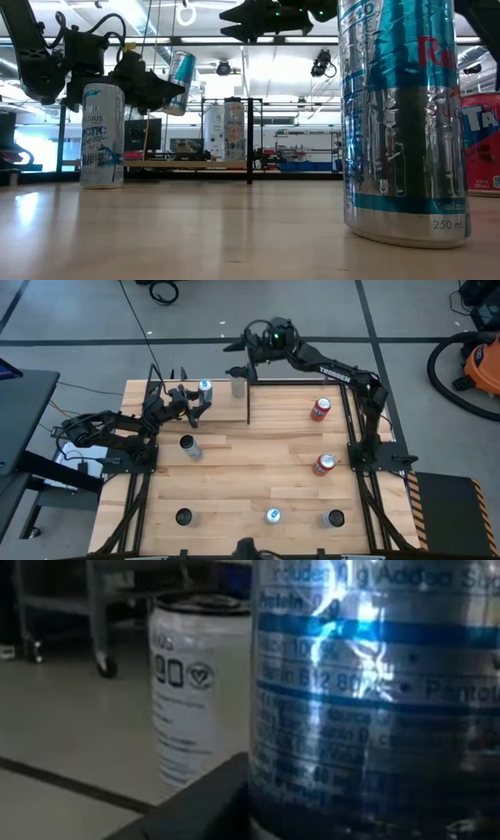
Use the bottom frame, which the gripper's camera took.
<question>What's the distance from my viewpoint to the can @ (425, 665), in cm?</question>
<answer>6.7 centimetres</answer>
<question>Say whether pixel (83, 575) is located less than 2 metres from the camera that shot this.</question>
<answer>no</answer>
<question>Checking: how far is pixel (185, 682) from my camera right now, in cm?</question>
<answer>22.4 centimetres</answer>
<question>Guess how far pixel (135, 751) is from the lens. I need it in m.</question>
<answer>2.618 metres</answer>
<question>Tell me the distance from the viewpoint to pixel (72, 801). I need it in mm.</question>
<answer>2219 millimetres</answer>
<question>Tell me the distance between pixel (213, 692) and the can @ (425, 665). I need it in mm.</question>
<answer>161 millimetres</answer>
